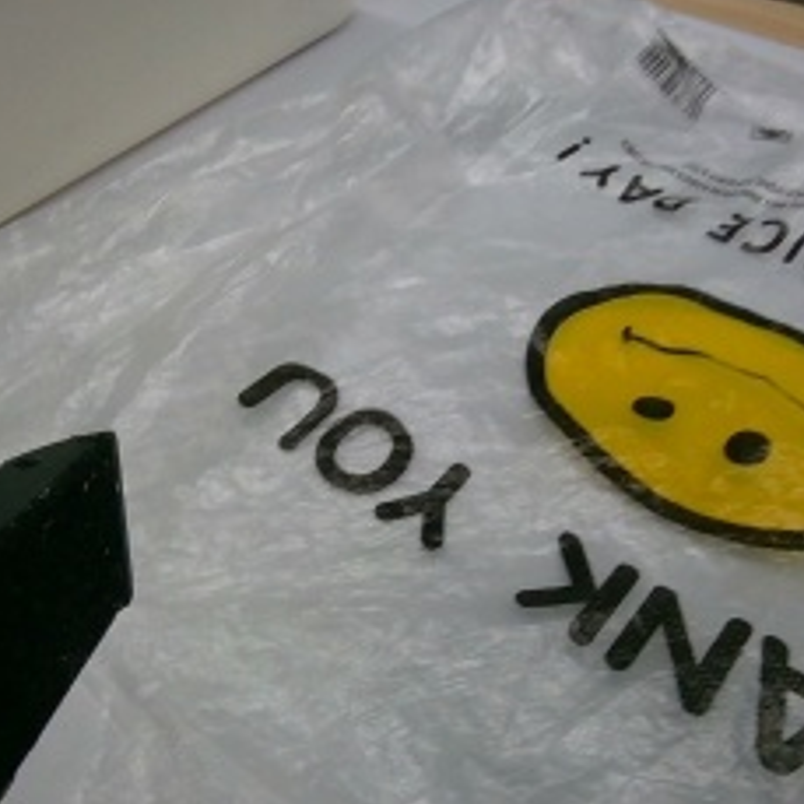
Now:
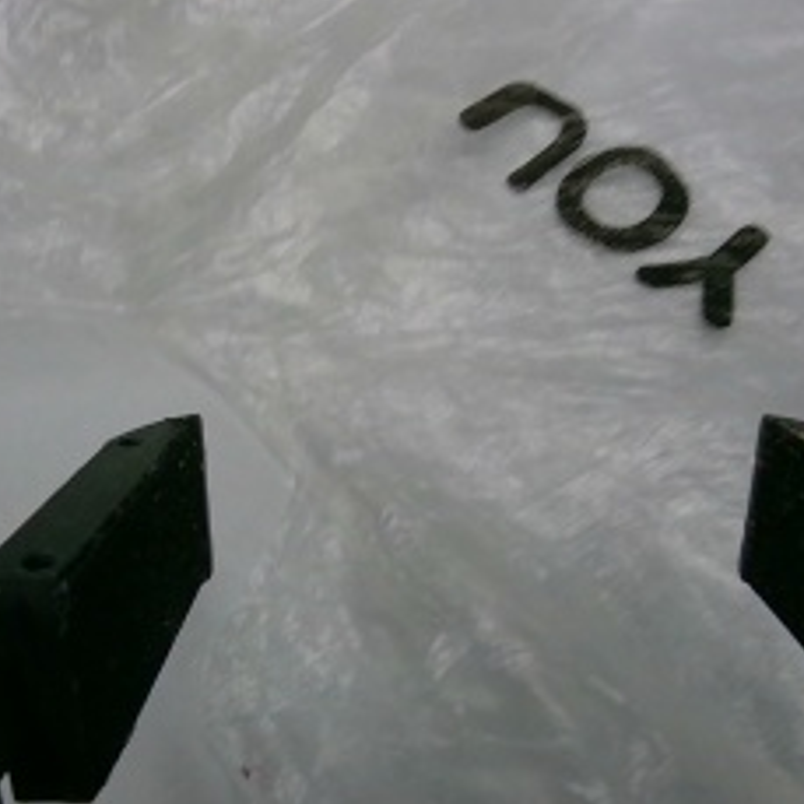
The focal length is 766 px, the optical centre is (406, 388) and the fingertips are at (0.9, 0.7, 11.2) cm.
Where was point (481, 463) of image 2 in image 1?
[254, 681]
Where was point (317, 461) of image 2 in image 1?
[126, 695]
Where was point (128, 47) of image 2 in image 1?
out of view
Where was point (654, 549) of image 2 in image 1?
[383, 735]
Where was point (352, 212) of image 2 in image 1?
[155, 484]
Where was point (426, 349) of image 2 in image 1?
[214, 590]
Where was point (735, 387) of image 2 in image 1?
[442, 596]
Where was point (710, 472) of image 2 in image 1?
[422, 667]
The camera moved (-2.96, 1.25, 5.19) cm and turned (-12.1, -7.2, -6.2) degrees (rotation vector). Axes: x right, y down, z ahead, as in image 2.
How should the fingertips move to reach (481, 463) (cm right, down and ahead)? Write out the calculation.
Match in image 1: (254, 681)
Lens distortion: small
Without the rotation = (254, 681) rotated by (12.1, 7.2, 6.2) degrees = (338, 492)
Shift in x = 338 - 481 = -143 px
Pixels from centre = 338 - 406 = -68 px
Depth = (focal length * move right - pixels from centre * move ahead) / shift = (766 * (-2.96) - (-68) * 5.19) / (-143) = (-2267.36 - (-352.92)) / (-143) = -1914.44 / (-143) = 13.4 cm
Right of the camera = (x - centre x) * depth / focal length = (481 - 406) * 13.4 / 766 = 1.3 cm
Down from the camera = (y - centre y) * depth / focal length = (463 - 388) * 13.4 / 766 = 1.3 cm
From the fingertips = (right, down, depth) - fingertips = (1.3, 1.3, 13.4) - (0.9, 0.7, 11.2) = (0.4, 0.6, 2.2) cm
Between the fingers? no
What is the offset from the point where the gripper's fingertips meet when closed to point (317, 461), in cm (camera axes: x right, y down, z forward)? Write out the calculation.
Match in image 1: (126, 695)
Lens distortion: small
Without the rotation = (126, 695) rotated by (12.1, 7.2, 6.2) degrees = (223, 488)
Shift in x = 223 - 317 = -94 px
Pixels from centre = 223 - 406 = -183 px
Depth = (focal length * move right - pixels from centre * move ahead) / shift = (766 * (-2.96) - (-183) * 5.19) / (-94) = (-2267.36 - (-949.77)) / (-94) = -1317.59 / (-94) = 14.0 cm
Right of the camera = (x - centre x) * depth / focal length = (317 - 406) * 14.0 / 766 = -1.6 cm
Down from the camera = (y - centre y) * depth / focal length = (461 - 388) * 14.0 / 766 = 1.3 cm
From the fingertips = (right, down, depth) - fingertips = (-1.6, 1.3, 14.0) - (0.9, 0.7, 11.2) = (-2.5, 0.6, 2.8) cm
Between the fingers? no
